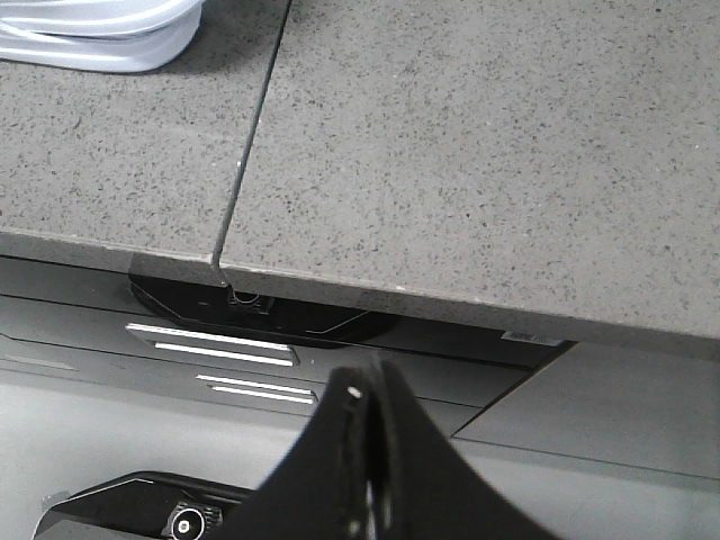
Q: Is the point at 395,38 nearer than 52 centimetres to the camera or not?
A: Yes
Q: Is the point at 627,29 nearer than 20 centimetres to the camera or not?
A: No
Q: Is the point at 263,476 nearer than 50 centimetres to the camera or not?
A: No
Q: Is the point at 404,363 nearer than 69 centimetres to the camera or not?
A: Yes
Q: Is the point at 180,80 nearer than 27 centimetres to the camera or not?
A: No
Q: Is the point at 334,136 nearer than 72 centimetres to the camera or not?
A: Yes
